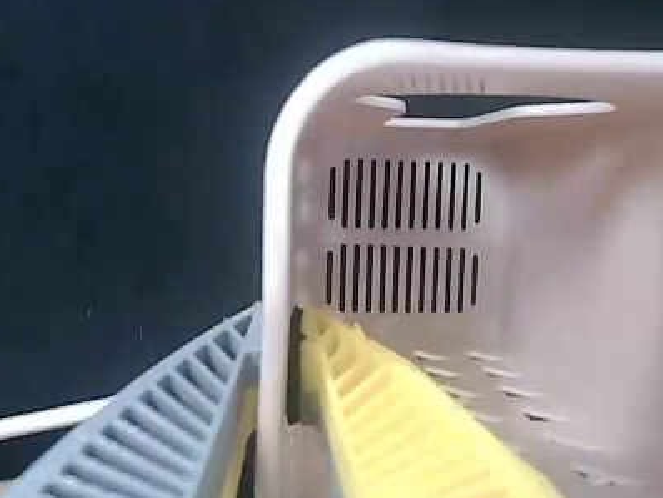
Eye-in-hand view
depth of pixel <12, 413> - 10.3 inches
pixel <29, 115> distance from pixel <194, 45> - 2.3 inches
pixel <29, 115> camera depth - 9.9 inches
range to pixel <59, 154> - 10.0 inches
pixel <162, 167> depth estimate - 10.0 inches
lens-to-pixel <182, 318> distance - 10.2 inches
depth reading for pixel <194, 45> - 9.9 inches
